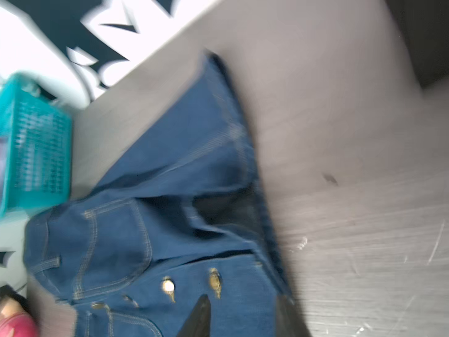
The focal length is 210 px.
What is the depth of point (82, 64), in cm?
40.2
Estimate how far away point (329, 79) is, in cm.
19.1
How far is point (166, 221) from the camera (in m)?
0.27
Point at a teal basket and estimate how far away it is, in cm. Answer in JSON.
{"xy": [21, 117], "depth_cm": 39.5}
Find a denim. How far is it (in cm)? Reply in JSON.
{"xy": [171, 218], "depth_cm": 26.8}
